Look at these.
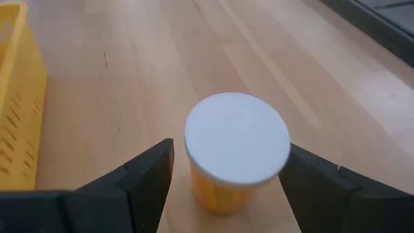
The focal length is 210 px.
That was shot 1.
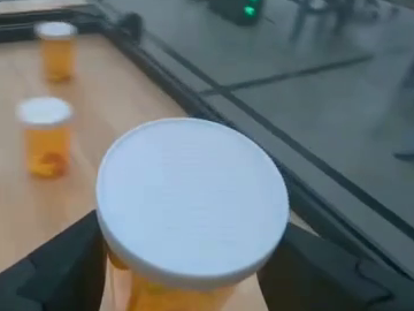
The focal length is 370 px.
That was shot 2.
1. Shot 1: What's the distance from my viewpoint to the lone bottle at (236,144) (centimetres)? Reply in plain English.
I'd estimate 8.1 cm.
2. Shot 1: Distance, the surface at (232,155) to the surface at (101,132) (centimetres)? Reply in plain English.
I'd say 11.9 cm.
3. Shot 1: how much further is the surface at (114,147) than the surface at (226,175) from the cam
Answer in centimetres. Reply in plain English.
The gap is 7.4 cm.
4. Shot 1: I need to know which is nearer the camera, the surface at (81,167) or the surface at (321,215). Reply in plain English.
The closer one is the surface at (321,215).
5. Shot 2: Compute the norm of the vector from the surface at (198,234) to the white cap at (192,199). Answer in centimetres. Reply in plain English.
0.9 cm or so.
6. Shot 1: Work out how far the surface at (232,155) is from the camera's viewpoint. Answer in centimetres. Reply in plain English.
It's roughly 8.0 cm from the lens.
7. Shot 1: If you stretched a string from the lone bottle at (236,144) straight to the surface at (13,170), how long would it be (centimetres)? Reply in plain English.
Roughly 11.2 cm.
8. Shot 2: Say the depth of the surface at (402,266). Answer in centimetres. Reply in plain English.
That's 31.8 cm.
